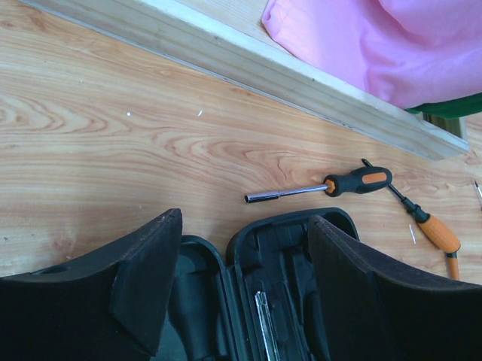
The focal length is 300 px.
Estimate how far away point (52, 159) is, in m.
0.209
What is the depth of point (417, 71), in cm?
33.0
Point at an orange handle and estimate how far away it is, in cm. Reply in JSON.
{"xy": [442, 237], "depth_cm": 38.8}
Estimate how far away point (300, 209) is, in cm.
30.9
